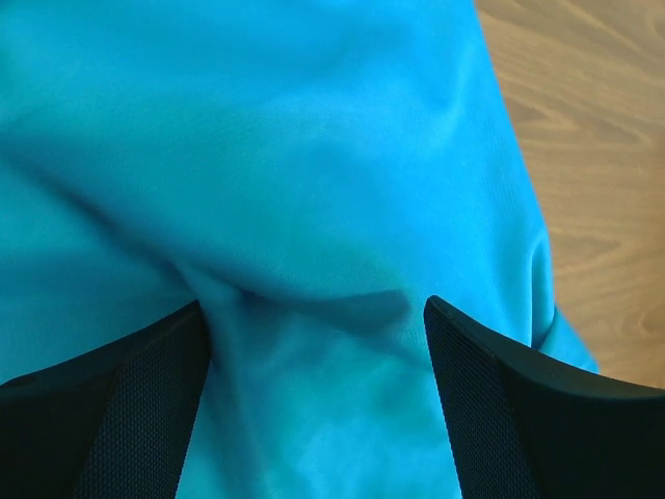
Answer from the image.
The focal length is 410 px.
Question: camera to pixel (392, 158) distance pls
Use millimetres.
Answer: About 167 millimetres.

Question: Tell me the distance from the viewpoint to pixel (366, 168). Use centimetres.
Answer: Its depth is about 16.0 centimetres.

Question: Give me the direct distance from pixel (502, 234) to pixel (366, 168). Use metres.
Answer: Roughly 0.097 metres in a straight line.

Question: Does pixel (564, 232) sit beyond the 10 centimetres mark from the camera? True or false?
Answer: true

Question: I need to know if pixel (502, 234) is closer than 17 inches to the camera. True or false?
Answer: true

